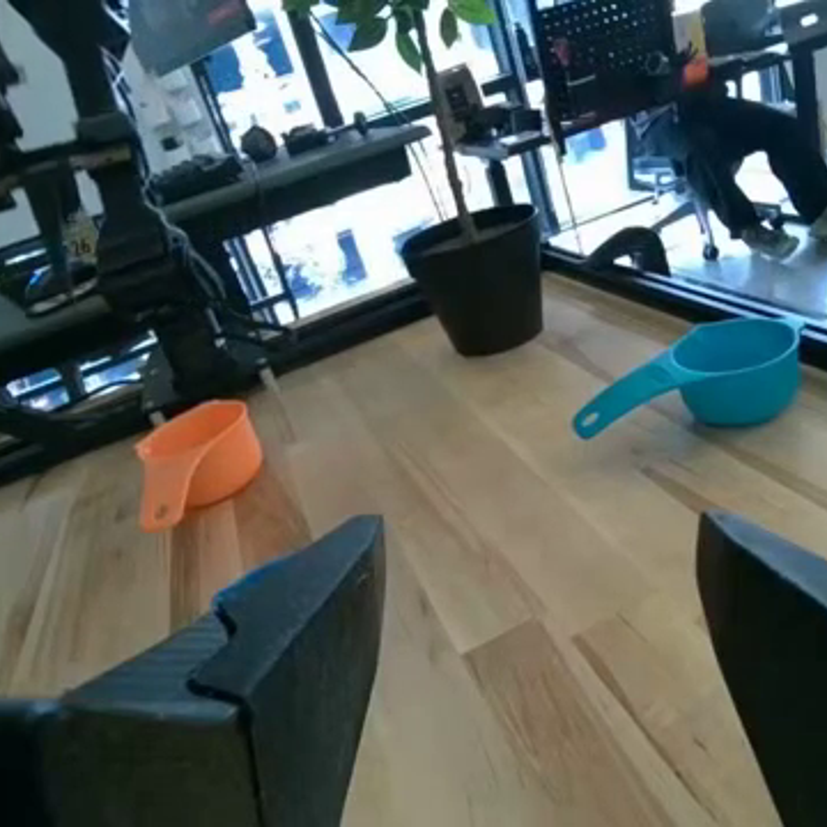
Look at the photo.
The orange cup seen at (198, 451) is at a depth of 50.6 centimetres.
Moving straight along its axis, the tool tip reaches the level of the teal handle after 30.4 centimetres.
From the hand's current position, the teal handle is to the right.
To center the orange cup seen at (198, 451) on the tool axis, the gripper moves 20.2 centimetres to the left and 14.4 centimetres down.
